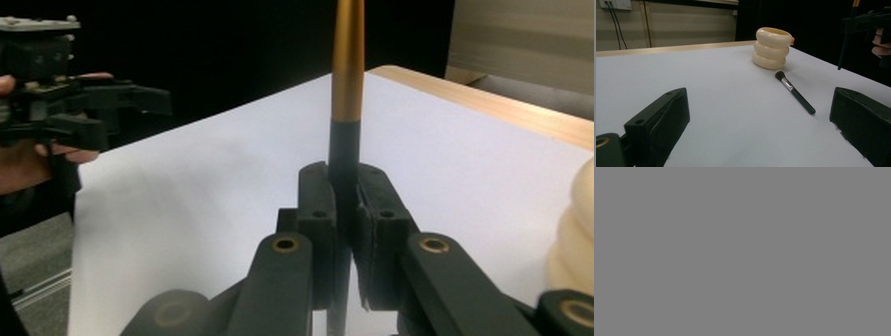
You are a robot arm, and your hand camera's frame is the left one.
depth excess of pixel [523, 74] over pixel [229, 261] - 43 inches
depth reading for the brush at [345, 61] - 3 inches
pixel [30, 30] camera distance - 12 inches
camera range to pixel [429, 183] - 13 inches
